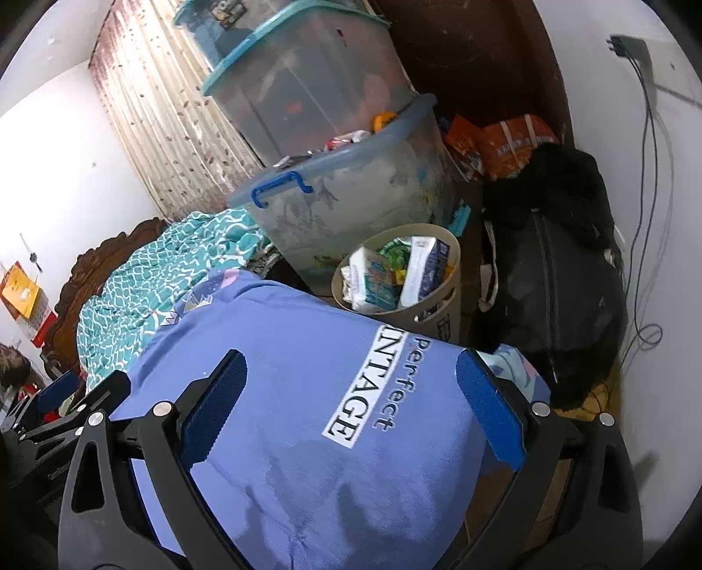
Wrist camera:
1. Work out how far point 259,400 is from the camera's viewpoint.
Approximately 298 millimetres.
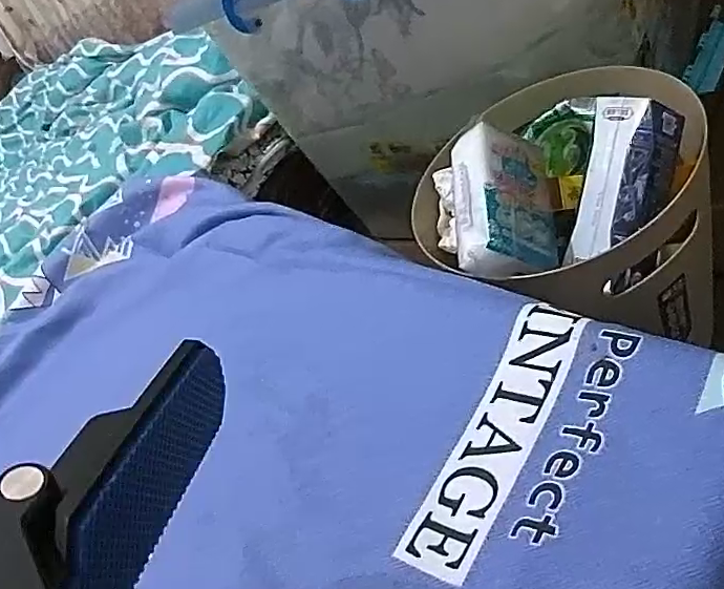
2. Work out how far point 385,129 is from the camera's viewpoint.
Approximately 625 millimetres.
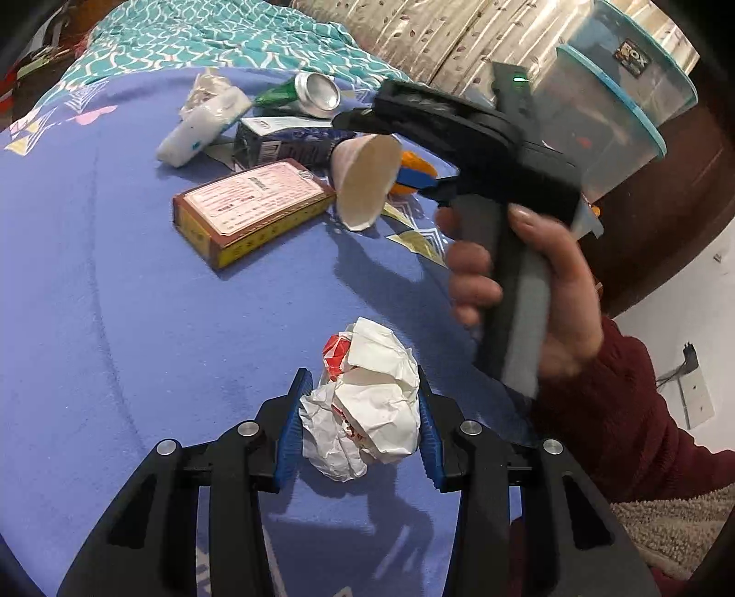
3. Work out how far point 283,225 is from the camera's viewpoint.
Approximately 186 millimetres.
